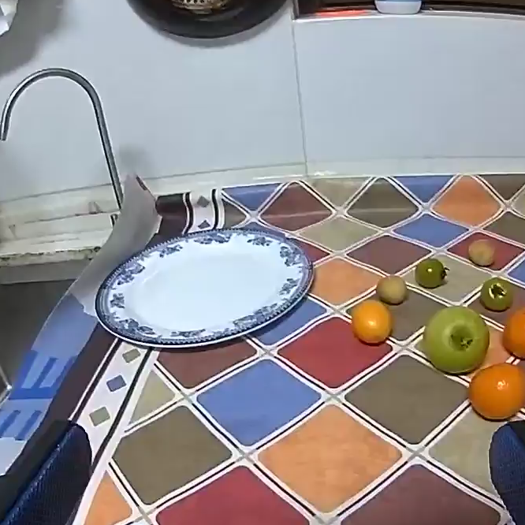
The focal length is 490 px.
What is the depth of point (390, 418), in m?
0.313
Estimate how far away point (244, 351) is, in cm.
39.0
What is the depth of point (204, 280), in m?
0.493
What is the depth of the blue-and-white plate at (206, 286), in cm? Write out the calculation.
True size ≈ 21.4 cm
Opposite edges: (98, 317), (308, 259)
Size in pixels = √((308 - 98)² + (317 - 259)²) = 218 px
Depth = focal length · true size / size in pixels = 490 · 21.4 / 218 = 48.1 cm
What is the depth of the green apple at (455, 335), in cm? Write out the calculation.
True size ≈ 4.7 cm
Opposite edges: (455, 307), (455, 373)
Size in pixels = 373 - 307 = 66 px
Depth = focal length · true size / size in pixels = 490 · 4.7 / 66 = 34.9 cm
